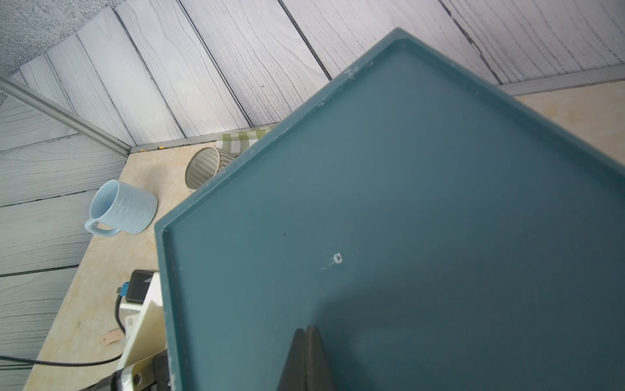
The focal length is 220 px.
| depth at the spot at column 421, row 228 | 9.5 centimeters |
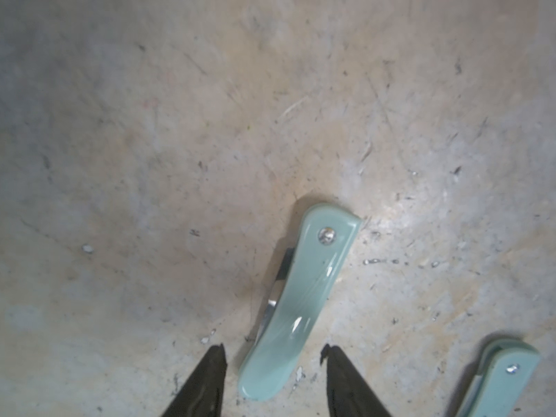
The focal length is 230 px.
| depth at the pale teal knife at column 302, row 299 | 10.1 centimeters |
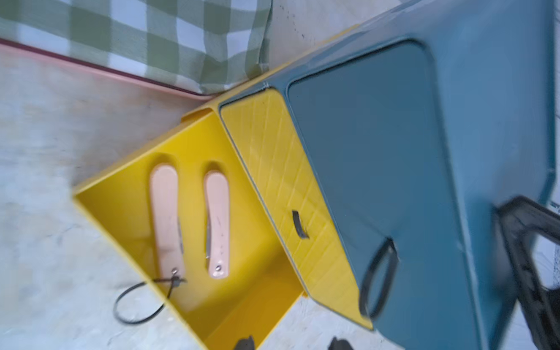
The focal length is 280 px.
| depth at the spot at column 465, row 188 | 11.0 centimeters |
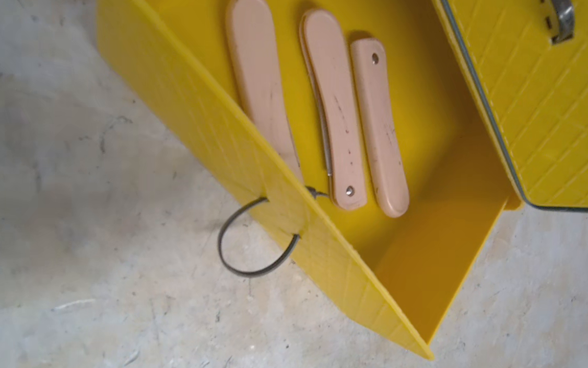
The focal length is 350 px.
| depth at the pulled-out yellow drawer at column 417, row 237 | 22.7 centimeters |
